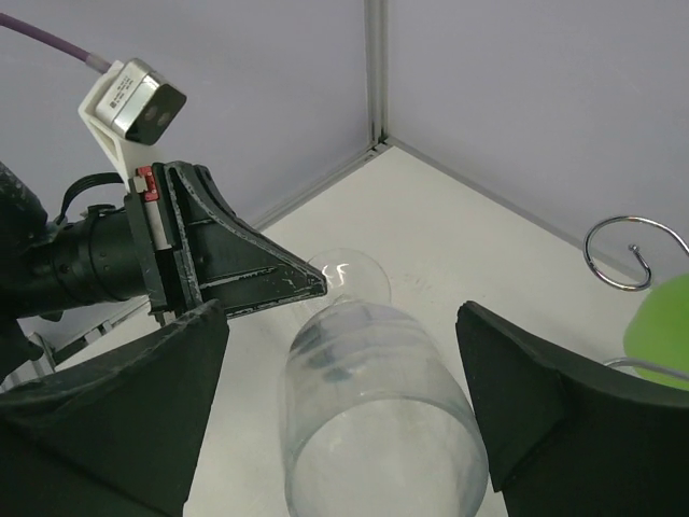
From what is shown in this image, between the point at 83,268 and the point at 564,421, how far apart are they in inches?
10.49

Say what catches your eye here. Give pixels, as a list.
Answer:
- bowl (377, 421)

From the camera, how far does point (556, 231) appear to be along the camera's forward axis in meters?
0.69

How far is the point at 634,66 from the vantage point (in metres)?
0.49

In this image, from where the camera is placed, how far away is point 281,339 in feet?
1.95

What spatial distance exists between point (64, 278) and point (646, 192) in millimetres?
666

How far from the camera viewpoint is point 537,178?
2.233 ft

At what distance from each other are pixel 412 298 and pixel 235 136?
388mm

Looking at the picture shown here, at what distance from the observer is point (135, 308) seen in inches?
26.24

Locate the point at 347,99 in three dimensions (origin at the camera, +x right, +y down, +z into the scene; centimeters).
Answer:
(0.2, -31.4, 81.2)

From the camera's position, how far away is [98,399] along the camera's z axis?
0.237 ft

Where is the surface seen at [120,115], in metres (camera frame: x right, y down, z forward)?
(-0.127, -0.082, 0.233)

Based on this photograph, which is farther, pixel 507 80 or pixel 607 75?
pixel 507 80

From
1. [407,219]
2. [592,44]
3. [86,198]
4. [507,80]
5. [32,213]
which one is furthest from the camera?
[407,219]

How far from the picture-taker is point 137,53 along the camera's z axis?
1.698ft

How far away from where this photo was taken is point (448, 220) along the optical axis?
718 mm

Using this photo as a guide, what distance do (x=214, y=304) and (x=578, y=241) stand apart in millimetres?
683

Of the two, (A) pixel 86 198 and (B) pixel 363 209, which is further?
(B) pixel 363 209
